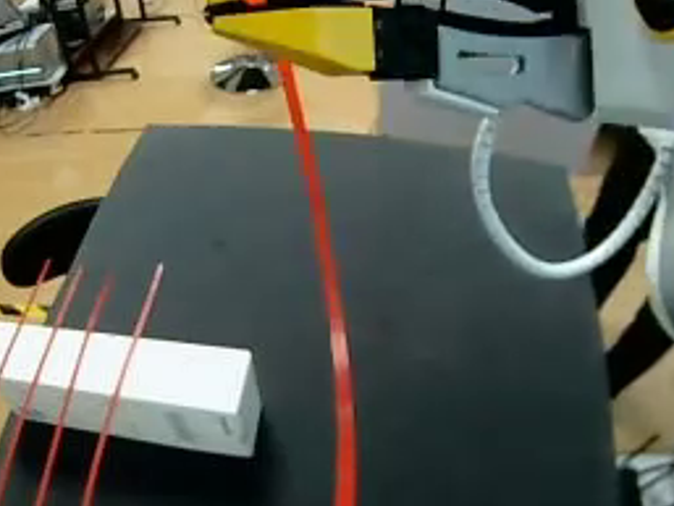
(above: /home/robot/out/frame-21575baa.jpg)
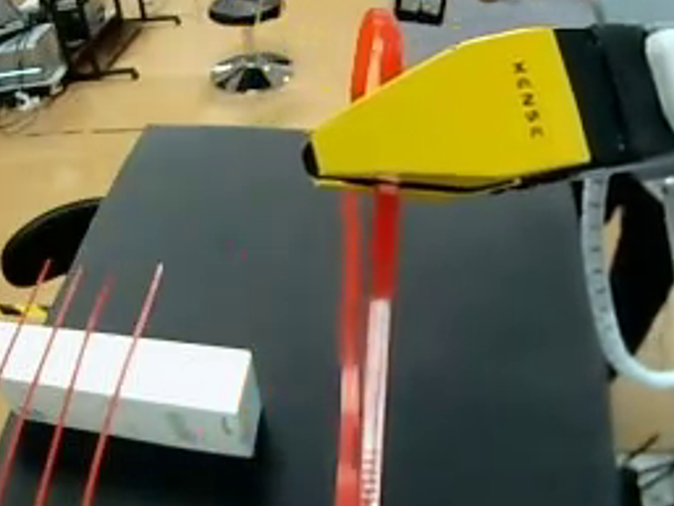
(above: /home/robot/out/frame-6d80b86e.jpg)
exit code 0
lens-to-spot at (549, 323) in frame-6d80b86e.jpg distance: 647 mm
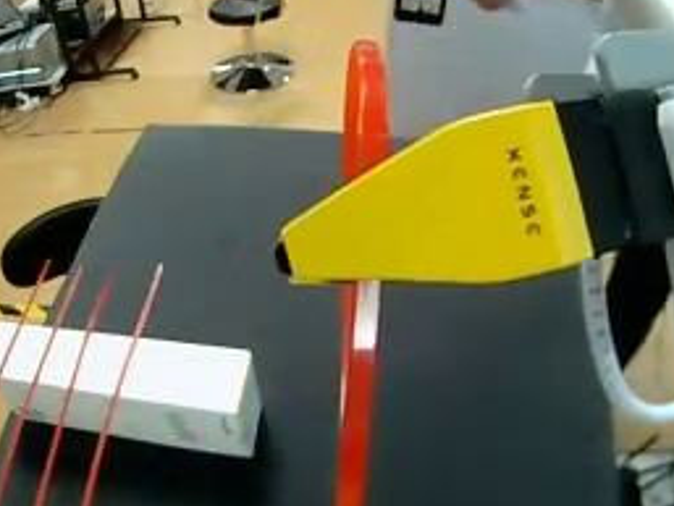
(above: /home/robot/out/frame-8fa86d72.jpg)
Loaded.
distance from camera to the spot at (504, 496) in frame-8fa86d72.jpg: 503 mm
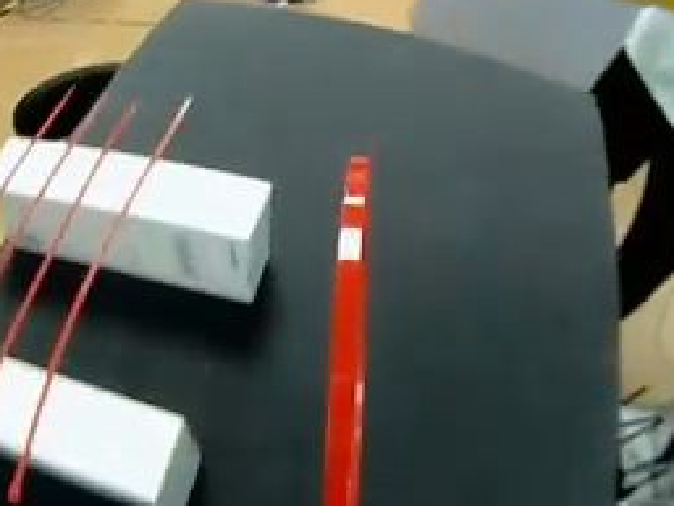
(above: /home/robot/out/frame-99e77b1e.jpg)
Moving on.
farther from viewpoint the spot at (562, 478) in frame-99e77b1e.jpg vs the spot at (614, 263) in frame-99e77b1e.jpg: The spot at (614, 263) in frame-99e77b1e.jpg
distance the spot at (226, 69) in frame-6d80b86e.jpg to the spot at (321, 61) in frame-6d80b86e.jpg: 445 mm
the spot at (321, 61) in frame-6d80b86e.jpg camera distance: 2542 mm
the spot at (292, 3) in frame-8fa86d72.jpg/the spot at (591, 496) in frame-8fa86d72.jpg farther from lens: The spot at (292, 3) in frame-8fa86d72.jpg
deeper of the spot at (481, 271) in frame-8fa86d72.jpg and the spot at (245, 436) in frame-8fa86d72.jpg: The spot at (245, 436) in frame-8fa86d72.jpg
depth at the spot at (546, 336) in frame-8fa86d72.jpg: 634 mm
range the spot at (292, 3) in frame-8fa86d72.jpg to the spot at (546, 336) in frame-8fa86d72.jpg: 2868 mm
